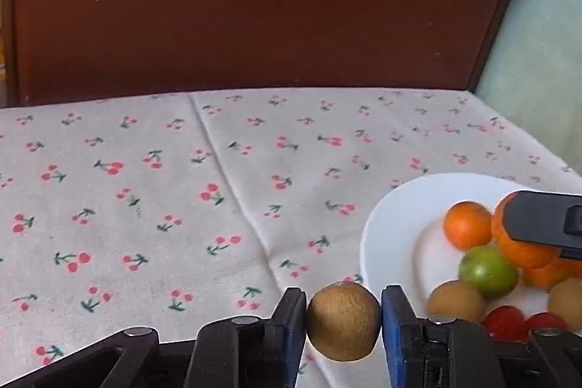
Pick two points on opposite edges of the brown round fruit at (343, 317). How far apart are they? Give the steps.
Actual span ~ 2.3 cm
Opposite edges: (343, 280), (343, 362)
Span in the image = 362 - 280 = 82 px
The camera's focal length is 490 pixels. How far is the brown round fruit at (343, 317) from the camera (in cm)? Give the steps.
Distance from the camera = focal length * actual span / span in the image = 490 * 2.3 / 82 = 13.7 cm
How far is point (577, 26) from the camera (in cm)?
39.6
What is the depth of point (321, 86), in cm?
42.7
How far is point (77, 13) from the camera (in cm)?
30.4
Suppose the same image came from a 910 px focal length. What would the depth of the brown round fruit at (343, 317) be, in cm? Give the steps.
Distance from the camera = focal length * actual span / span in the image = 910 * 2.3 / 82 = 25.5 cm
